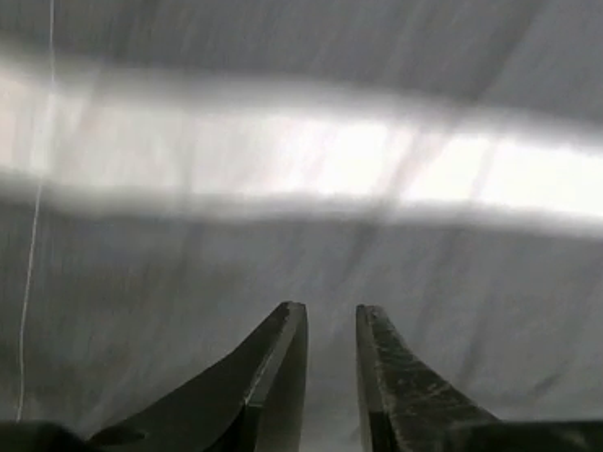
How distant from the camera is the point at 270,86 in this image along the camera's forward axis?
171mm

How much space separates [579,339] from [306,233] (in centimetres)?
11.9

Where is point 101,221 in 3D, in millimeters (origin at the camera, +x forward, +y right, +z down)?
(171, -52, -1)

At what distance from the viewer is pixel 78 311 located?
178 mm

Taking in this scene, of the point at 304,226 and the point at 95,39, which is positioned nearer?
the point at 95,39

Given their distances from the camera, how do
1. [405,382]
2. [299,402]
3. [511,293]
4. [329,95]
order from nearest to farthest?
[405,382], [299,402], [329,95], [511,293]

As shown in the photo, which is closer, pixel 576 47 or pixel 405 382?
pixel 405 382

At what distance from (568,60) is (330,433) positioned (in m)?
0.145

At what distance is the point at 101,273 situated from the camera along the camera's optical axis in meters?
0.177

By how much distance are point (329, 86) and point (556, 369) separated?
14.3cm

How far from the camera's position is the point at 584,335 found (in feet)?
0.763

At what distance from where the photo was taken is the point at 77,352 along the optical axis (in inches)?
7.12

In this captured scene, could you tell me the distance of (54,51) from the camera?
155 mm

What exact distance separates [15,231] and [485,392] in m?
0.166

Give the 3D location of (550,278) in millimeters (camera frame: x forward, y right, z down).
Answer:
(220, 89, 19)

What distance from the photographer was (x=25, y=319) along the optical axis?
6.83 inches

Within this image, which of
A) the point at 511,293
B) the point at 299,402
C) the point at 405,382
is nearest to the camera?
the point at 405,382

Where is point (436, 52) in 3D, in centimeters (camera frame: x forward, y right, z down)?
(18.2, 3.9, -5.0)

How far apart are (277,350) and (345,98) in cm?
9.1

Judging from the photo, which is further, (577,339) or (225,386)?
(577,339)

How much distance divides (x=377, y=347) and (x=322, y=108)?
8.7 cm

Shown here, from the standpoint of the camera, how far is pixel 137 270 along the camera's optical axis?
17.9 centimetres

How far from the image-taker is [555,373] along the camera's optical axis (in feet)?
0.773
